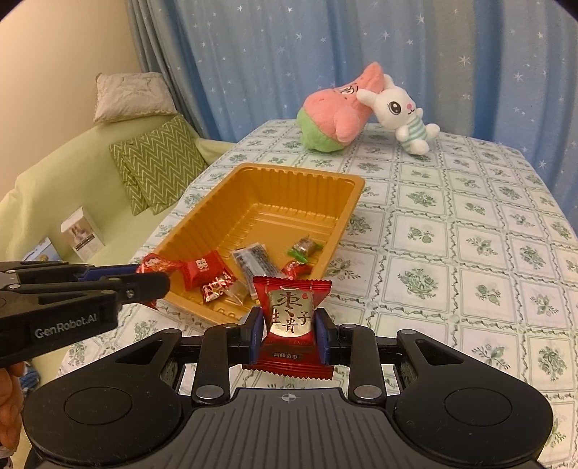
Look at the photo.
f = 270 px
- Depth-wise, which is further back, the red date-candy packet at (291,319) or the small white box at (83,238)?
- the small white box
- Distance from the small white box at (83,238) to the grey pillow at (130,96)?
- 72.3 centimeters
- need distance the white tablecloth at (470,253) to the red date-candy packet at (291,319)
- 32.1 centimeters
